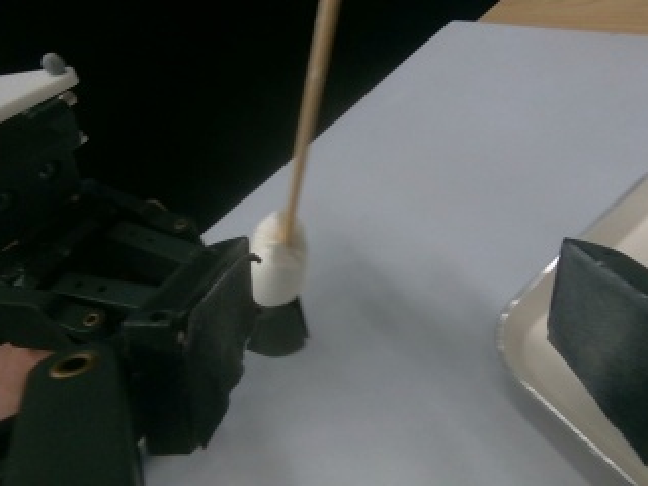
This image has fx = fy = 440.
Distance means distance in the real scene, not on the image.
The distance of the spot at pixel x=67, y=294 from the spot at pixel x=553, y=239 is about 0.24 m.
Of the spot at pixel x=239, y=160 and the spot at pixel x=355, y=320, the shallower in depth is the spot at pixel x=355, y=320.
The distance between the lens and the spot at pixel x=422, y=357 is 0.24 m.
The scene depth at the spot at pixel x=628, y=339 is 0.07 m.
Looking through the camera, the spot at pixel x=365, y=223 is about 0.35 m away.
